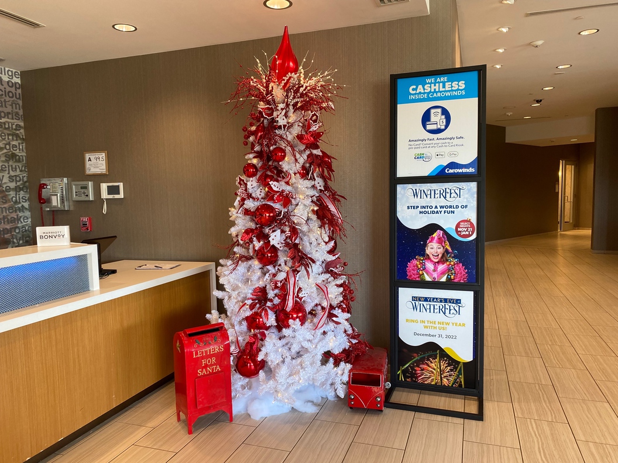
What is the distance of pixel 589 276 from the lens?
285 inches

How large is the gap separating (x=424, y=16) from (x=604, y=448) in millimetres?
2984

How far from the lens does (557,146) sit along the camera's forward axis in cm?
1445

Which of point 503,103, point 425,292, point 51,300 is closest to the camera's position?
point 51,300

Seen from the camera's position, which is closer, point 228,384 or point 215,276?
point 228,384

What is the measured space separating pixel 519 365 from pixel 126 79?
14.0 feet

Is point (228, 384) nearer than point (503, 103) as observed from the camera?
Yes

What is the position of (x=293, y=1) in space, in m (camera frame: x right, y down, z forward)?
(-0.10, -1.55, 2.99)

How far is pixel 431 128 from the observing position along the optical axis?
2941 millimetres

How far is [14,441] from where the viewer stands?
89.1 inches

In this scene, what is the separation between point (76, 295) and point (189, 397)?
3.01 feet

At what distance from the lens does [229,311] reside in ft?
9.89

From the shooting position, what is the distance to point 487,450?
2.44 metres

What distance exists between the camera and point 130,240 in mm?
4289

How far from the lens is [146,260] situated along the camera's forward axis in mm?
4234

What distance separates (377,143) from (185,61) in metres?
1.88

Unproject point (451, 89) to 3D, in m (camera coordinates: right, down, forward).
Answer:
(0.92, -0.92, 2.88)

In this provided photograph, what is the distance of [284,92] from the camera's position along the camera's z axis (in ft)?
9.26

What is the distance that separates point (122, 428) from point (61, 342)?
2.28ft

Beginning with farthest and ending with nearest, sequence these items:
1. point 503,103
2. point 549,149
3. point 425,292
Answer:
1. point 549,149
2. point 503,103
3. point 425,292

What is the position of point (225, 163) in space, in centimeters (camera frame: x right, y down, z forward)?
(-73, -60, 390)

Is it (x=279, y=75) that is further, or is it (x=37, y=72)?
(x=37, y=72)

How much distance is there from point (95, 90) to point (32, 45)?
62cm
